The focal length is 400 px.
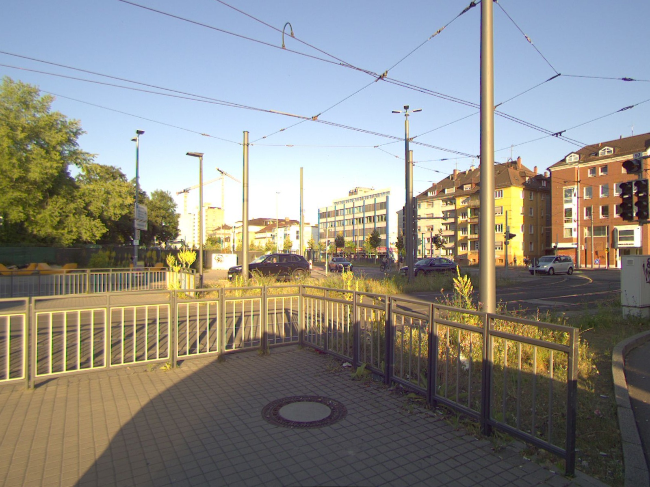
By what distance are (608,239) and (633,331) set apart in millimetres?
68338

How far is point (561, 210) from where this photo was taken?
223 feet

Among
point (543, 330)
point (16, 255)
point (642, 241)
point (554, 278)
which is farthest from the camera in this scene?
point (642, 241)

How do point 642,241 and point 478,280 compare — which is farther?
point 642,241

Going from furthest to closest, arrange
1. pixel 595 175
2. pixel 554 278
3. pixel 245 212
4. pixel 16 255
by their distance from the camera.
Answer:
pixel 595 175 → pixel 16 255 → pixel 554 278 → pixel 245 212

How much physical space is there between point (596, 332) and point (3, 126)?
2094 inches

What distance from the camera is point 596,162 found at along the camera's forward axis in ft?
212

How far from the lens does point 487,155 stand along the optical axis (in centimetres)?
694

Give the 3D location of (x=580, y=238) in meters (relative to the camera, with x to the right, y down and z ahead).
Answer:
(42.85, -0.78, 66.25)

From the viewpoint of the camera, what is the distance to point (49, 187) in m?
59.6

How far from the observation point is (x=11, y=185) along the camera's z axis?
154 ft

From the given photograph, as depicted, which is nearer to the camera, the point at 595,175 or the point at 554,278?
the point at 554,278

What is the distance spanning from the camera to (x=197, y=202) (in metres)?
13.3

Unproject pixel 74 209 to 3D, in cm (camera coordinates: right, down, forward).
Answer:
(-3345, -437, 5410)

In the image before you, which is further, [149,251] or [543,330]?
[149,251]

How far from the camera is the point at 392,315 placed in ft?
30.2

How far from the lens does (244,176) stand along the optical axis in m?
16.7

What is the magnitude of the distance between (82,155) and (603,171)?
7785cm

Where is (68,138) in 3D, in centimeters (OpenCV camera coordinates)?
(-3386, -1331, 5365)

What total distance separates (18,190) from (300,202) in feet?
105

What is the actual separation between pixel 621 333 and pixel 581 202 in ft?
233

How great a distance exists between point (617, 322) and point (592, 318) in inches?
19.4

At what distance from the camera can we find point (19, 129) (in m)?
42.9
